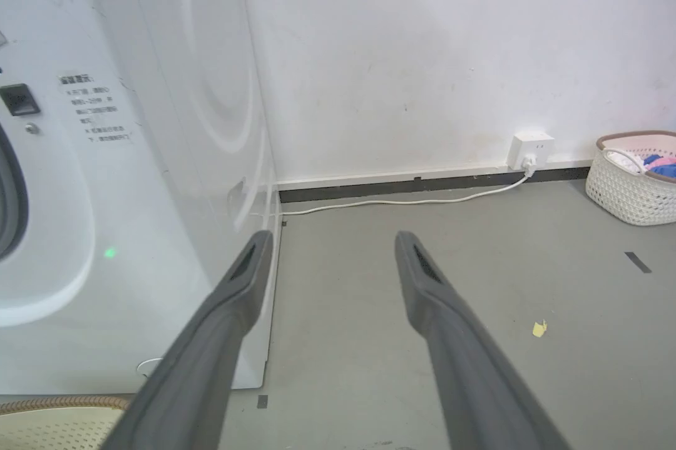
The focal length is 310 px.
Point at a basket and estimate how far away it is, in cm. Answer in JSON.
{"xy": [651, 199], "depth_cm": 67.0}
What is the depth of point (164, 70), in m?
0.244
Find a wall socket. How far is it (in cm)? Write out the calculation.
Pixel: (534, 142)
Edges: (510, 150), (553, 150)
Apparent size = 553 - 510 = 43 px
True size: about 11.7 cm
Depth = focal length * true size / apparent size = 310 * 11.7 / 43 = 84.3 cm
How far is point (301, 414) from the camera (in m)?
0.475
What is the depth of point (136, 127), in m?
0.212
